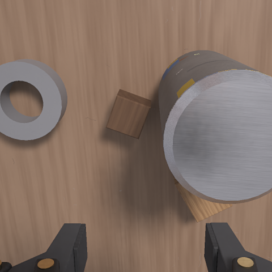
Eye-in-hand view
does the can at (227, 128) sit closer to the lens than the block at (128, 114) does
yes

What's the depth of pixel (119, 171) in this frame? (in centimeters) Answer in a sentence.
The estimated depth of pixel (119, 171) from the camera is 29.8 cm.

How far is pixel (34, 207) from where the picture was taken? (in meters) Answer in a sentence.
The estimated depth of pixel (34, 207) from the camera is 0.312 m.

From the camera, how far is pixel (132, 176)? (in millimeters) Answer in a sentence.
From where the picture was taken, pixel (132, 176) is about 299 mm away.

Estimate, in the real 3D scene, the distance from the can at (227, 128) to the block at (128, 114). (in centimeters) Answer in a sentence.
The segment joining the can at (227, 128) and the block at (128, 114) has a length of 11.0 cm.

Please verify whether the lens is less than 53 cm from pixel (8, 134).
yes

